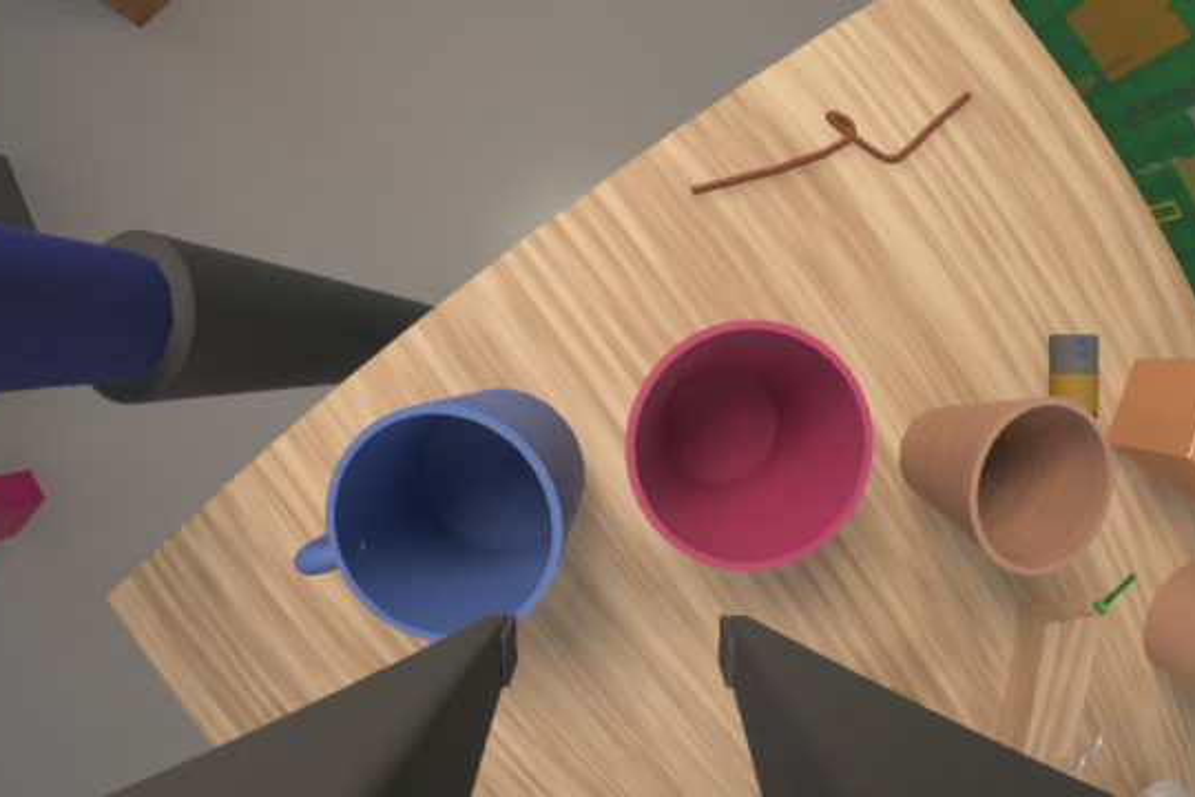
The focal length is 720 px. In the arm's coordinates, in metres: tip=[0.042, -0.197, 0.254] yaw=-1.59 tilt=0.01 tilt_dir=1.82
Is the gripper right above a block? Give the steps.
Block: at (1047, 678)
Going straight down, the gripper lands at: (623, 493)
Offset right in the image ≈ 0.213 m
Offset up in the image ≈ -0.094 m
Image right, in the arm's axes = (cos(yaw), sin(yaw)) = (cos(-1.59), sin(-1.59)) = (-0.019, -1.000)
Image up, in the arm's axes = (-sin(yaw), cos(yaw)) = (1.000, -0.019)
Move = offset right * image right + offset up * image up = 0.213 * (-0.019, -1.000) + (-0.094) * (1.000, -0.019) = (-0.098, -0.211) m
Target = tip + move = (0.042, -0.197) + (-0.098, -0.211) = (-0.056, -0.408) m
Length of the move = sqrt((-0.098)^2 + (-0.211)^2) = 0.233 m
Lined up (within 0.02 m)? 0.233 >= 0.02, so no
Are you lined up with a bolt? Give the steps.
Bolt: at (1103, 605)
Going straight down, the gripper lands at: (623, 493)
Offset right in the image ≈ 0.258 m
Offset up in the image ≈ -0.066 m
Image right, in the arm's axes = (cos(yaw), sin(yaw)) = (cos(-1.59), sin(-1.59)) = (-0.019, -1.000)
Image up, in the arm's axes = (-sin(yaw), cos(yaw)) = (1.000, -0.019)
Move = offset right * image right + offset up * image up = 0.258 * (-0.019, -1.000) + (-0.066) * (1.000, -0.019) = (-0.071, -0.257) m
Target = tip + move = (0.042, -0.197) + (-0.071, -0.257) = (-0.029, -0.454) m
Length of the move = sqrt((-0.071)^2 + (-0.257)^2) = 0.267 m
Lined up (within 0.02 m)? 0.267 >= 0.02, so no
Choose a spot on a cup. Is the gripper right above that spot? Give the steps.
Cup: at (749, 446)
Going straight down, the gripper lands at: (623, 493)
Offset right in the image ≈ 0.056 m
Offset up in the image ≈ 0.022 m
Image right, in the arm's axes = (cos(yaw), sin(yaw)) = (cos(-1.59), sin(-1.59)) = (-0.019, -1.000)
Image up, in the arm's axes = (-sin(yaw), cos(yaw)) = (1.000, -0.019)
Move = offset right * image right + offset up * image up = 0.056 * (-0.019, -1.000) + 0.022 * (1.000, -0.019) = (0.021, -0.056) m
Target = tip + move = (0.042, -0.197) + (0.021, -0.056) = (0.063, -0.253) m
Length of the move = sqrt(0.021^2 + (-0.056)^2) = 0.060 m
Lined up (within 0.02 m)? 0.060 >= 0.02, so no
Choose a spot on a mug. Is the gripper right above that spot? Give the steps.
Mug: at (452, 510)
Going straight down, the gripper lands at: (623, 493)
Offset right in the image ≈ -0.079 m
Offset up in the image ≈ -0.010 m
Image right, in the arm's axes = (cos(yaw), sin(yaw)) = (cos(-1.59), sin(-1.59)) = (-0.019, -1.000)
Image up, in the arm's axes = (-sin(yaw), cos(yaw)) = (1.000, -0.019)
Move = offset right * image right + offset up * image up = -0.079 * (-0.019, -1.000) + (-0.010) * (1.000, -0.019) = (-0.008, 0.079) m
Target = tip + move = (0.042, -0.197) + (-0.008, 0.079) = (0.034, -0.118) m
Length of the move = sqrt((-0.008)^2 + 0.079^2) = 0.079 m
Lined up (within 0.02 m)? 0.079 >= 0.02, so no
